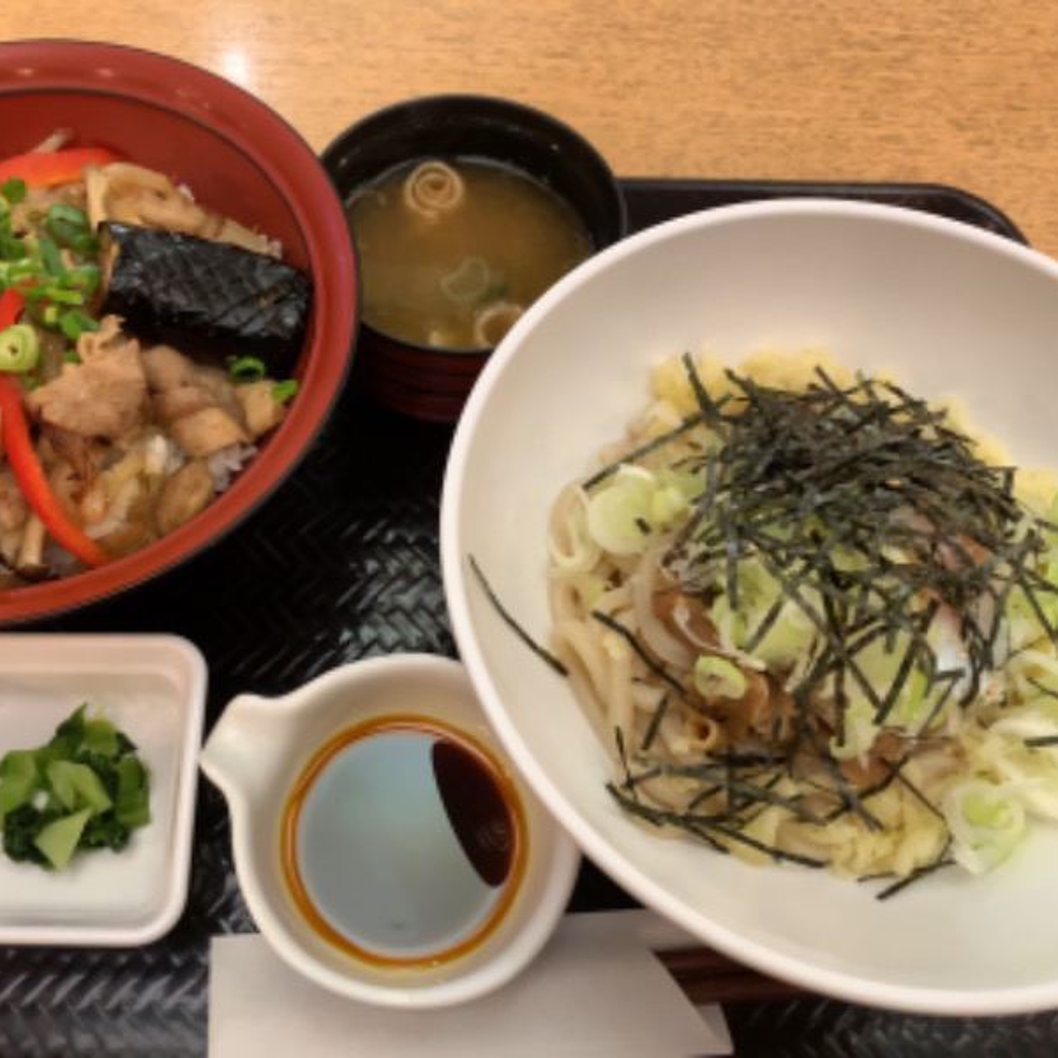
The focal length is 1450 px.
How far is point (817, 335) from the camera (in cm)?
35.7
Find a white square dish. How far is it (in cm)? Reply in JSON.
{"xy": [0, 718], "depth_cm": 38.7}
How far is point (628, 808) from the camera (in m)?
0.310
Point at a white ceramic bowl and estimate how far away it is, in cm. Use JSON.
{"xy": [268, 789], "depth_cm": 35.1}
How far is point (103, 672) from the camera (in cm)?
37.5
